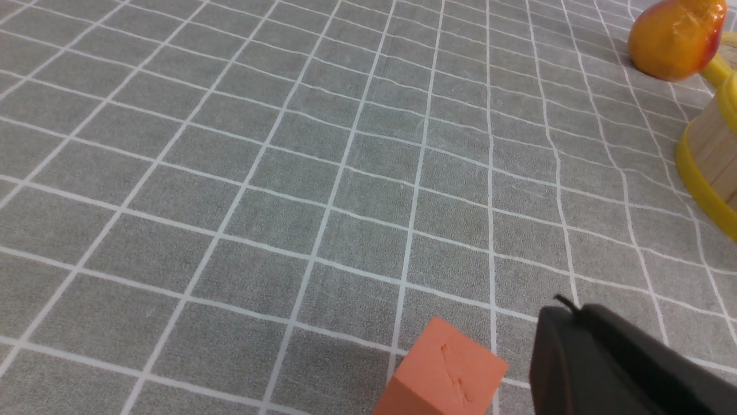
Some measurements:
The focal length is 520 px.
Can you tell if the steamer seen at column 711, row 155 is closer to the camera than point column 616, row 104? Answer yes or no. yes
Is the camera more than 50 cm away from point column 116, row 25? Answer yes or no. no
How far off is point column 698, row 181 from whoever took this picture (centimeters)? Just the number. 38
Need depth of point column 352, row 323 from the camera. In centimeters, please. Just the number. 24
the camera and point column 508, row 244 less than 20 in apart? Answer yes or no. yes
